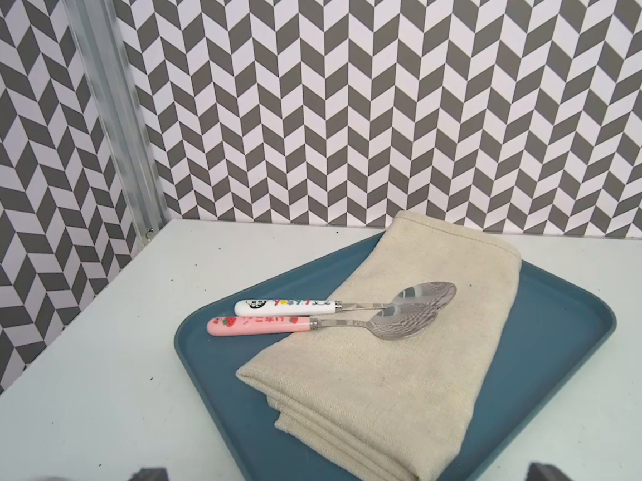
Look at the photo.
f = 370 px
[request] If the hand keeps moving straight where it points, how far until the fingertips are level with the folded beige cloth at (387,369)?
Options: 1.6 in | 5.2 in | 3.5 in | 2.3 in
[reply] 5.2 in
[request] What's the sideways correction so the jaws line up with the folded beige cloth at (387,369)?
Options: right 2.0 in | left 2.0 in
[reply] right 2.0 in
